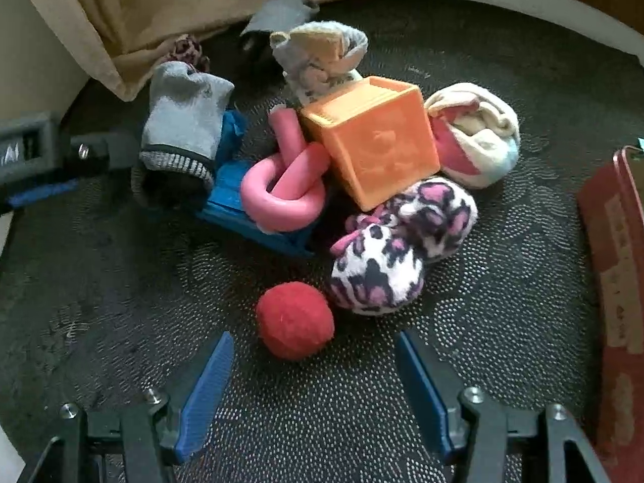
breadth of the red ball: 3.7 cm
the grey sock at (183,121) depth value: 16.0 cm
3D distance between the grey sock at (183,121) and the pale rolled sock at (475,136): 17.0 cm
camera range to the red ball: 14.4 cm
